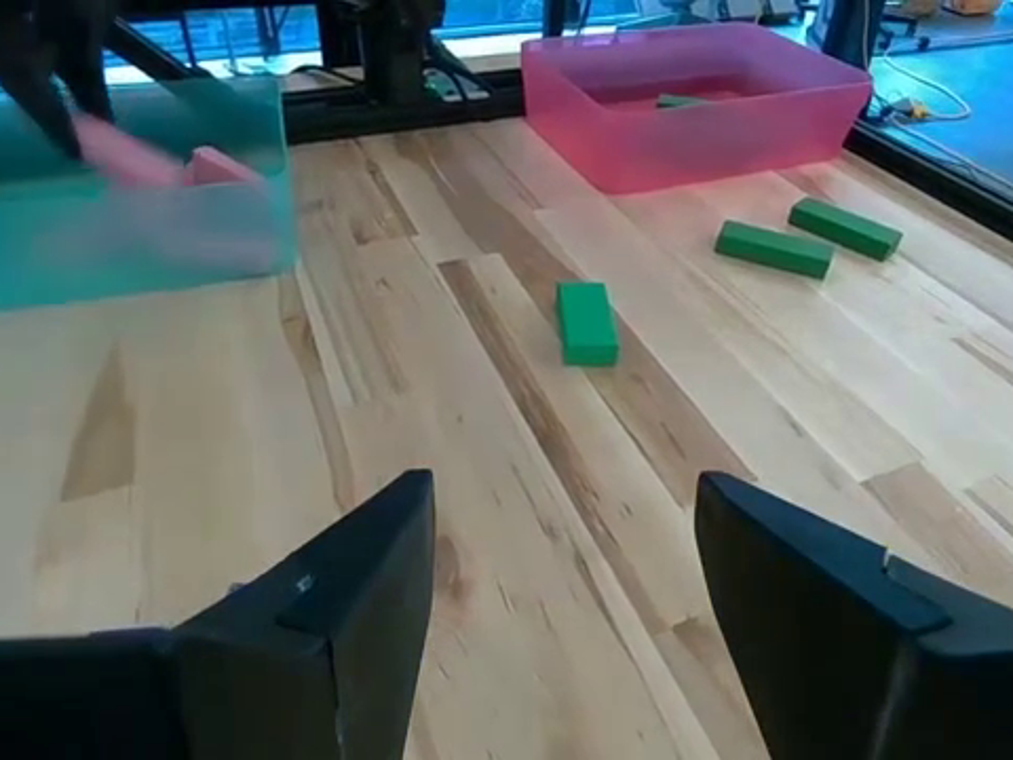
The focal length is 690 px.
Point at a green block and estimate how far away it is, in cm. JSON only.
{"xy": [845, 229], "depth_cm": 48.1}
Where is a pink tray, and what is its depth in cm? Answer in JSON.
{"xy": [760, 117], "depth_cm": 53.4}
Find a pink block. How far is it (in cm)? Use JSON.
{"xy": [127, 159], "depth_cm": 45.5}
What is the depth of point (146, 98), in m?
0.501
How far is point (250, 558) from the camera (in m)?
0.281
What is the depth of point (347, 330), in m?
0.396
